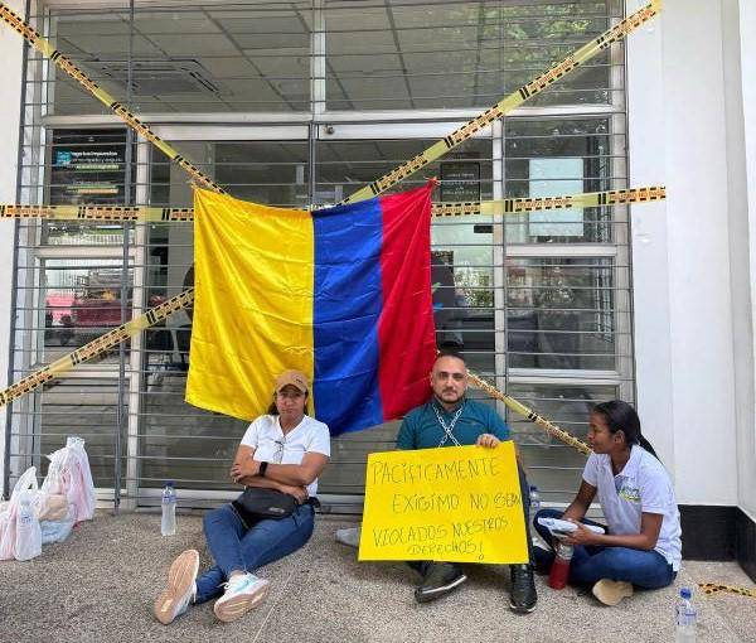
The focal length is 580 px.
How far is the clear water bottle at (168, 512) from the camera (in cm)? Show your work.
Opposite edges: (169, 481), (168, 536)
Real size ≈ 34.1 cm
Size in pixels = sqrt((169 - 168)^2 + (536 - 481)^2) = 55 px
Depth = focal length * real size / size in pixels = 580 * 34.1 / 55 = 359.6 cm
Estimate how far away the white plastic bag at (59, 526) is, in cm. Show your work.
Opposite edges: (72, 505), (42, 544)
Real size ≈ 29.1 cm
Size in pixels = sqrt((72 - 42)^2 + (544 - 505)^2) = 49 px
Depth = focal length * real size / size in pixels = 580 * 29.1 / 49 = 344.4 cm
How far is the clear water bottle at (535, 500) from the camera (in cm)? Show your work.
Opposite edges: (532, 484), (532, 519)
Real size ≈ 20.8 cm
Size in pixels = 519 - 484 = 35 px
Depth = focal length * real size / size in pixels = 580 * 20.8 / 35 = 344.7 cm
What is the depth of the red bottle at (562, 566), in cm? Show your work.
Opposite edges: (565, 543), (556, 589)
Real size ≈ 23.3 cm
Size in pixels = sqrt((565 - 556)^2 + (589 - 543)^2) = 47 px
Depth = focal length * real size / size in pixels = 580 * 23.3 / 47 = 287.5 cm
